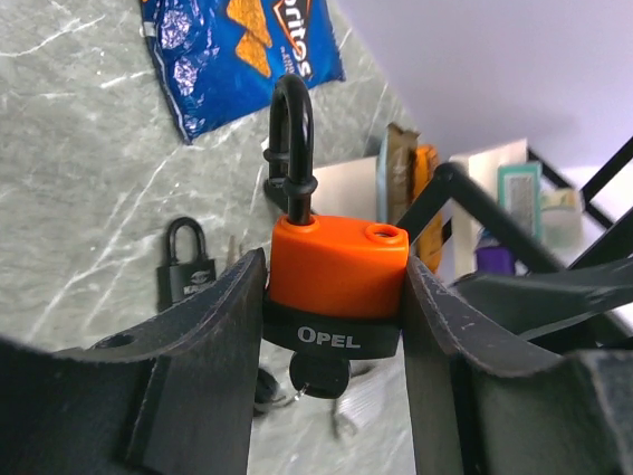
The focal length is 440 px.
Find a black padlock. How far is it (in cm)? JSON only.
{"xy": [182, 279], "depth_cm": 37.5}
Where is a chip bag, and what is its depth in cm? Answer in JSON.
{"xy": [235, 10], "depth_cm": 41.5}
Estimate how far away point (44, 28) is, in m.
0.305
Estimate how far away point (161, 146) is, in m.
0.388
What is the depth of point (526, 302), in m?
0.218
